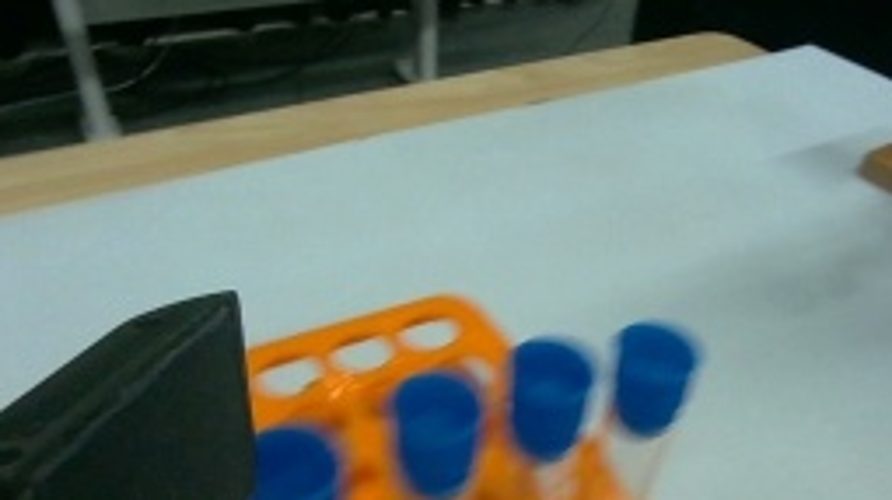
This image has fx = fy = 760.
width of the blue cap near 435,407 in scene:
0.013m
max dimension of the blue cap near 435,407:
0.021m
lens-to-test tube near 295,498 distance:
0.109m
